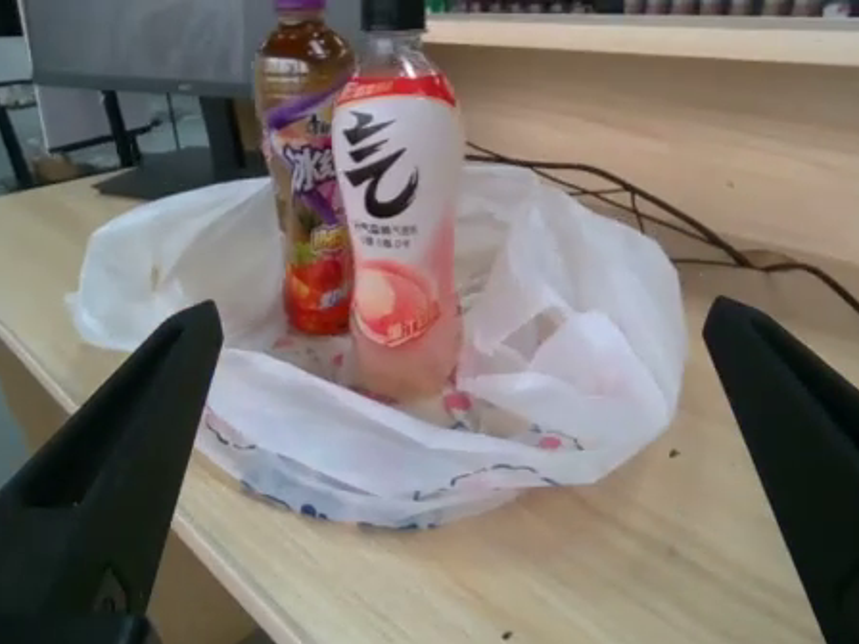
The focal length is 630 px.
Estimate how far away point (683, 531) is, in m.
0.279
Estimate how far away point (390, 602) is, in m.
0.254
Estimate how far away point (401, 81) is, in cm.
29.0
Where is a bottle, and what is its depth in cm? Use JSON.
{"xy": [399, 140], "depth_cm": 29.3}
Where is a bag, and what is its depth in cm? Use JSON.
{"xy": [558, 403], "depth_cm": 31.9}
